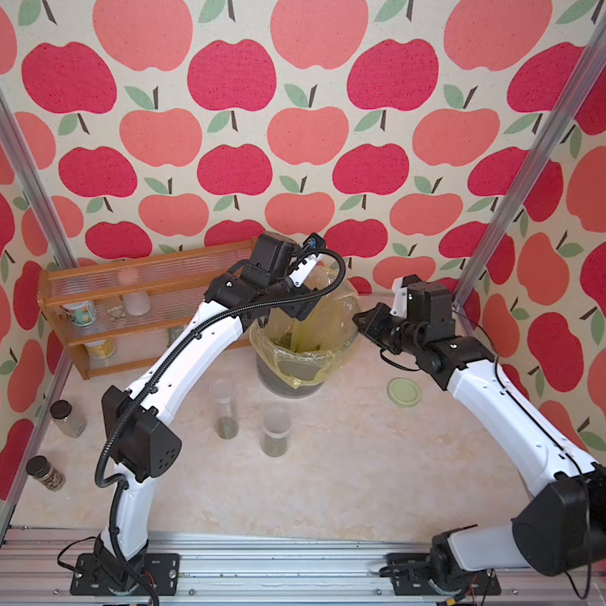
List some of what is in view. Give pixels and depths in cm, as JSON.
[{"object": "yellow can on shelf", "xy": [103, 349], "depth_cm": 103.9}, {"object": "aluminium base rail", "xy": [270, 591], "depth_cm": 74.2}, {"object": "short clear jar with beans", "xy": [278, 421], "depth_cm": 83.3}, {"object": "tall clear jar with beans", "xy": [228, 423], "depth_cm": 93.2}, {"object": "white printed cup on shelf", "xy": [81, 314], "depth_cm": 93.0}, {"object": "white bottle on shelf", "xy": [138, 303], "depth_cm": 96.8}]
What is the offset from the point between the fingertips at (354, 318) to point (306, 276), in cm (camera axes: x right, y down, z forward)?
-11.9, -7.2, -12.2
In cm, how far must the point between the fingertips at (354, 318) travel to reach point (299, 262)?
21.4
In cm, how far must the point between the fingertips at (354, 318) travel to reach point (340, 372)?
26.7
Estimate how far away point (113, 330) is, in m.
0.981
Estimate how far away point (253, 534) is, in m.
0.805
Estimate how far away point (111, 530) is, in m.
0.621
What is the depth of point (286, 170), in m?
0.976
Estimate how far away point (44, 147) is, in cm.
91.2
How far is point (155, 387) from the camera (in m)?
0.512
